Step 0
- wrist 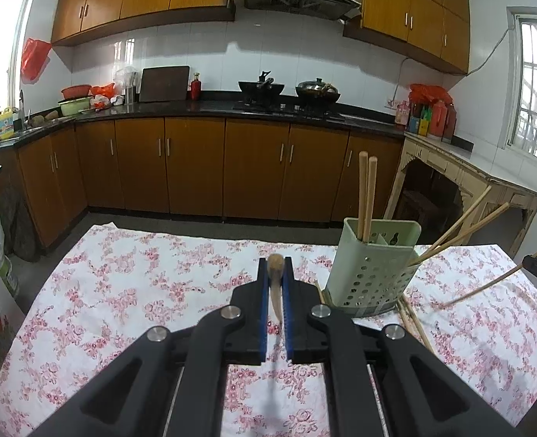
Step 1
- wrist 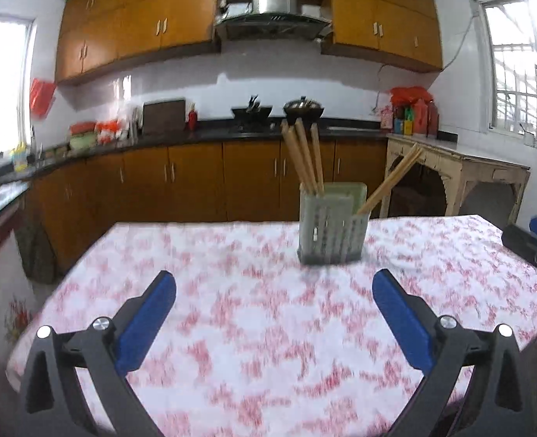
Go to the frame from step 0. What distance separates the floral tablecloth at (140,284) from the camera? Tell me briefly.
Estimated at 0.34 metres.

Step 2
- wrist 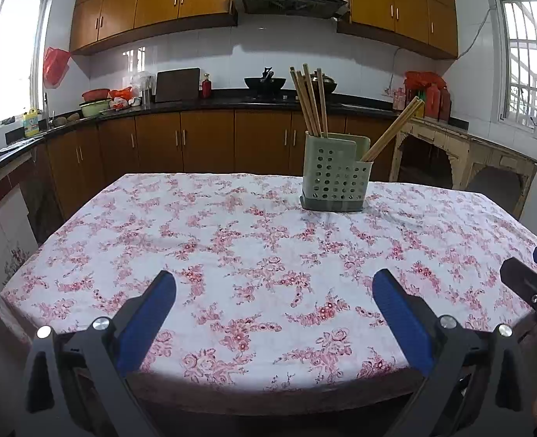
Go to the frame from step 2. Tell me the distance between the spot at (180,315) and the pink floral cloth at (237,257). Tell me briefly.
About 0.12 metres.

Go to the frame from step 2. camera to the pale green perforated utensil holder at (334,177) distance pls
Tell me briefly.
0.43 metres, roughly.

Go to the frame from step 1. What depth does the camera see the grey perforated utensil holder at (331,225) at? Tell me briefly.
Roughly 0.42 metres from the viewpoint.

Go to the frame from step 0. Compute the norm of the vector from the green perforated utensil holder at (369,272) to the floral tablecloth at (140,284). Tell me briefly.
Roughly 0.35 metres in a straight line.

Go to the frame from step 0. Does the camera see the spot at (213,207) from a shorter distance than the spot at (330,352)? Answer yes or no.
No

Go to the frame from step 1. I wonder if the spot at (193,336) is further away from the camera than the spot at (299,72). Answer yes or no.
No

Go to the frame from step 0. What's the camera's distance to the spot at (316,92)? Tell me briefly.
That's 1.40 metres.

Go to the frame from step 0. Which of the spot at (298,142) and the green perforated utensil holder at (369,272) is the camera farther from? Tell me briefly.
It's the spot at (298,142).

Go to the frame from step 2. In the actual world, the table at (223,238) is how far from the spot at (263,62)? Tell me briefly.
That's roughly 1.95 metres.

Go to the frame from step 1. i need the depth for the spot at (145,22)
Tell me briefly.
About 1.21 metres.

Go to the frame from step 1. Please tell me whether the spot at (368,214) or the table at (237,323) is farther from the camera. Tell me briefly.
the spot at (368,214)

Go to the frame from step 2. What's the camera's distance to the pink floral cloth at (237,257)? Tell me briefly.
Depth: 0.33 metres.

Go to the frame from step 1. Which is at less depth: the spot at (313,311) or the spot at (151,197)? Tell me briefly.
The spot at (313,311), I think.

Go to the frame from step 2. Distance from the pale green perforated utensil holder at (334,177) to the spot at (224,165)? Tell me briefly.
Close to 1.33 metres.

